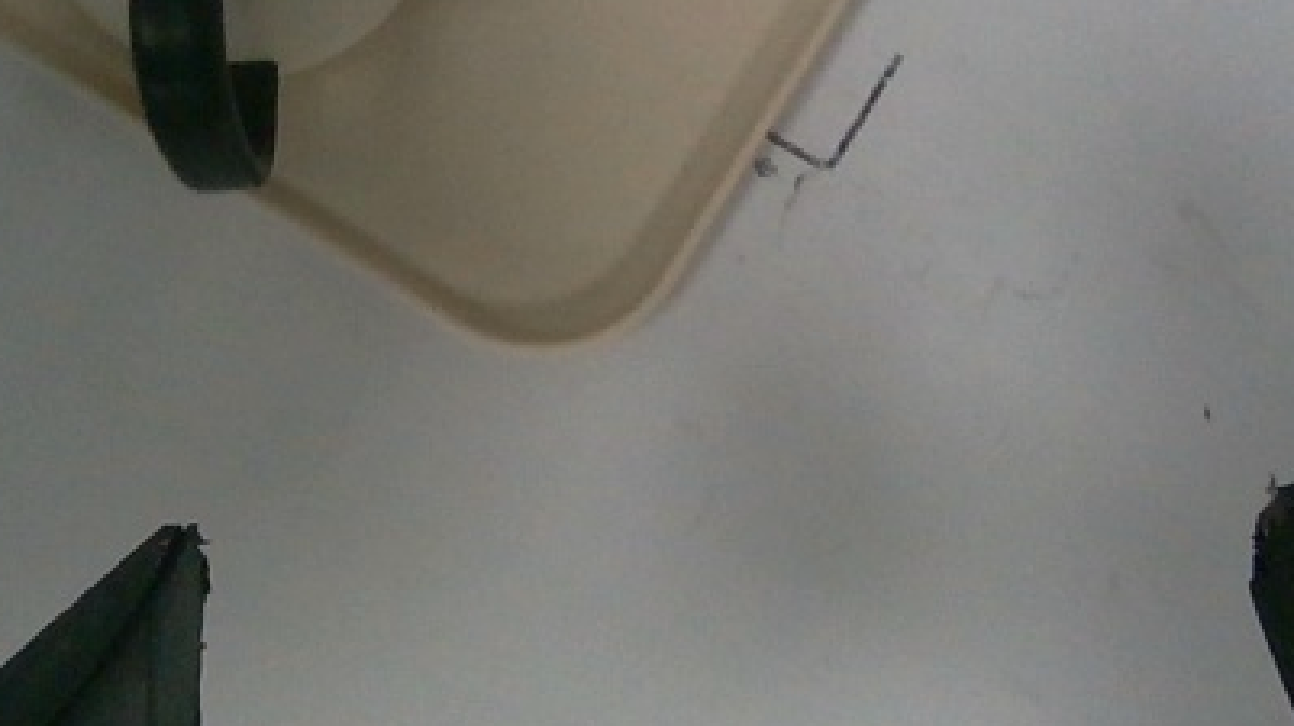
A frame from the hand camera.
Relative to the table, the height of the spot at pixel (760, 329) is 0 millimetres.
